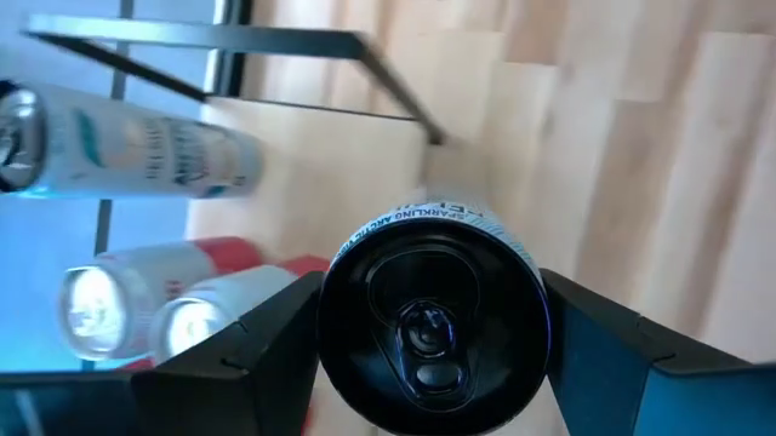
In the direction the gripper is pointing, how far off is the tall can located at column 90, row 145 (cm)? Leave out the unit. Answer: 9.4
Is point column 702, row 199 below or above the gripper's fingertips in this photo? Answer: above
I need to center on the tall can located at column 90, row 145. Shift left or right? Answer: left
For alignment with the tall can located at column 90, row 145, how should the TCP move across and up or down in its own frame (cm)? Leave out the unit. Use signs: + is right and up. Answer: [-15.7, 2.5]
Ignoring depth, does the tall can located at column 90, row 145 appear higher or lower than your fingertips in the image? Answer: higher
